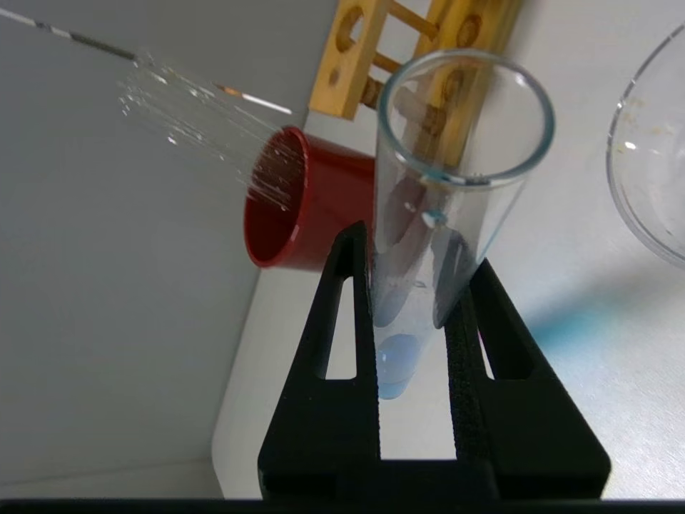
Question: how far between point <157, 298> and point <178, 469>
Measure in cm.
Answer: 22.8

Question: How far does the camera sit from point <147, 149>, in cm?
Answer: 39.2

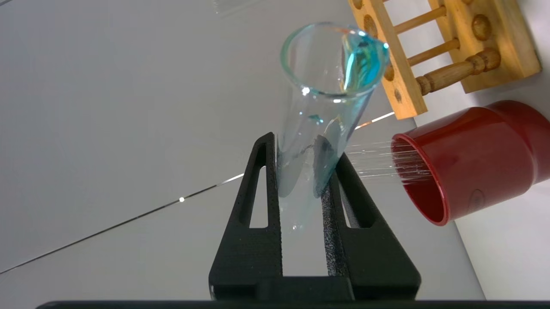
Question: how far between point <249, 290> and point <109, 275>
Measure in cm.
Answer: 50.2

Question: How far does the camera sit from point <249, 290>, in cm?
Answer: 6.8

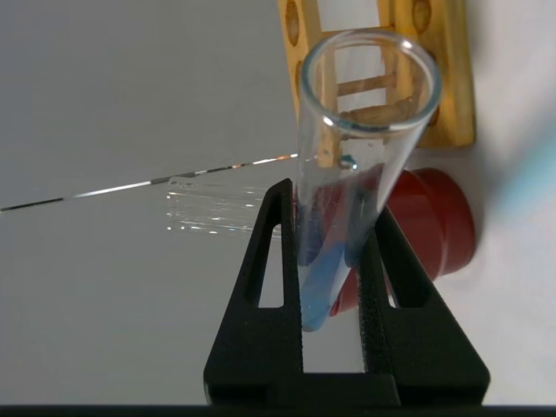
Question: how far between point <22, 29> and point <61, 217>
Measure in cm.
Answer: 17.1

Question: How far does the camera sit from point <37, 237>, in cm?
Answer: 36.3

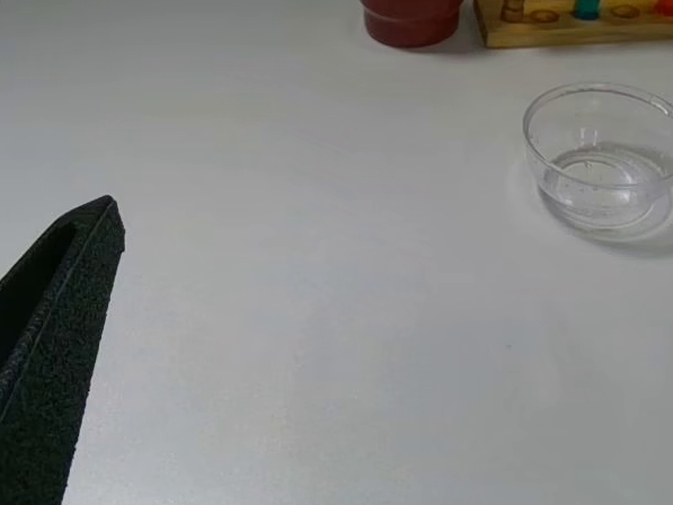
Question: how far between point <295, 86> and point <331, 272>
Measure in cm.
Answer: 16.8

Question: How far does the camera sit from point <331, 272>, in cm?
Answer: 37.5

